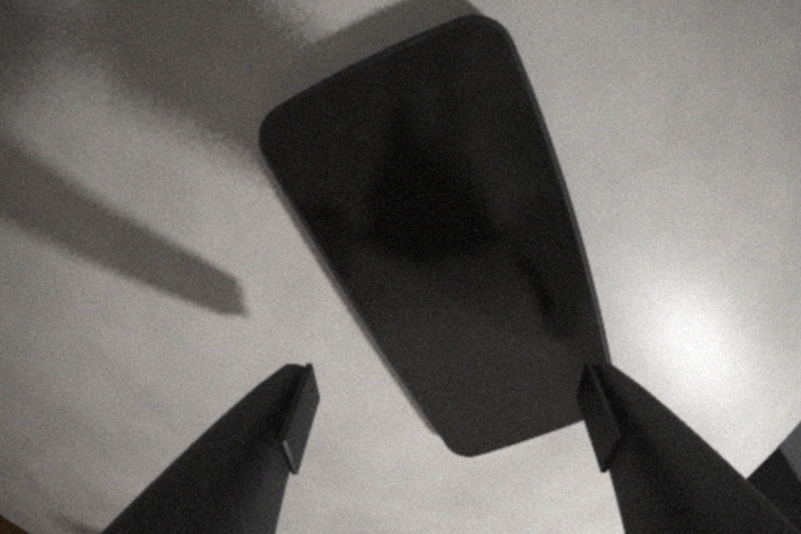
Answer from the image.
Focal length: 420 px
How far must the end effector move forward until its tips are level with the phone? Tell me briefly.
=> Close to 1.2 centimetres.
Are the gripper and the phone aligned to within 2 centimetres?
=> no
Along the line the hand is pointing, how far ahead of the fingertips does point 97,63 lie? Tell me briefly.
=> About 1.6 centimetres.
